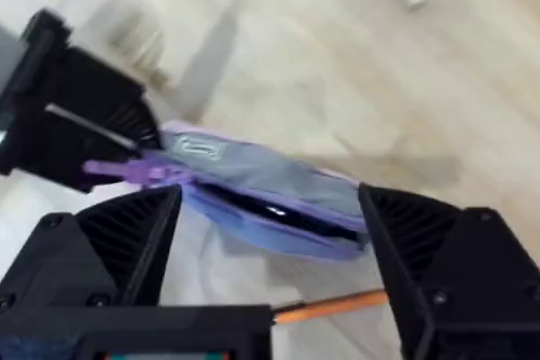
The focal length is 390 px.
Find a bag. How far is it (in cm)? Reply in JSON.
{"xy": [279, 203], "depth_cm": 28.6}
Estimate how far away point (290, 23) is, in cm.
38.8
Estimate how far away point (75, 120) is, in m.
0.265
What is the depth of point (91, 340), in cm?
9.3
